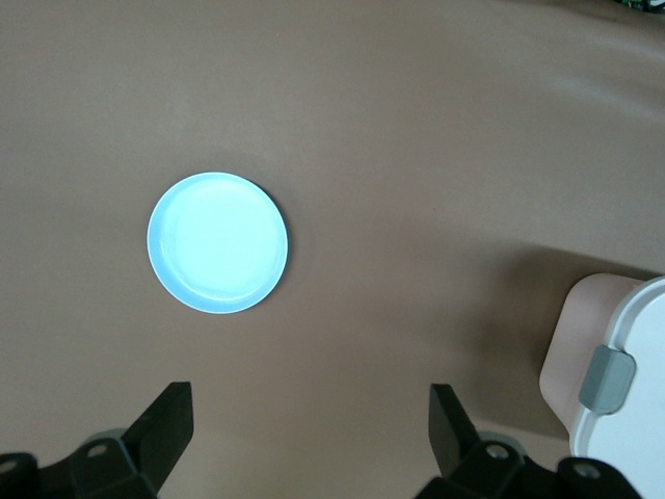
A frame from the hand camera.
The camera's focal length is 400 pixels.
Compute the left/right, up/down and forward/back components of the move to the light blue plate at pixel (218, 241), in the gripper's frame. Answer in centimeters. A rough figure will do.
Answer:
15 centimeters to the left, then 5 centimeters up, then 38 centimeters forward
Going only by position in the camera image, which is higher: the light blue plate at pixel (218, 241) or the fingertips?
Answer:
the light blue plate at pixel (218, 241)
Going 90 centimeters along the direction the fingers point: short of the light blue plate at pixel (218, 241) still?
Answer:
no
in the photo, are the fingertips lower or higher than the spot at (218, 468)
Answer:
higher
